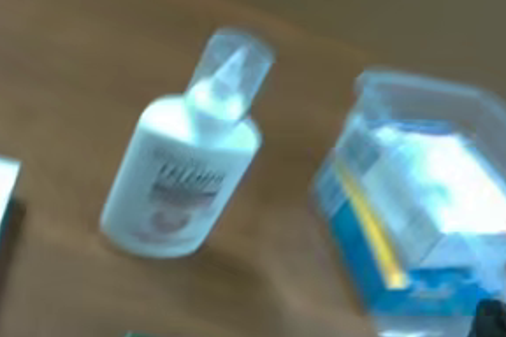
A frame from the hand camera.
A grasp on the small white bottle at x=197, y=137 requires a jaw opening of about 6.1 centimetres.
From the viewpoint of this photo, the small white bottle at x=197, y=137 is 27.1 centimetres away.
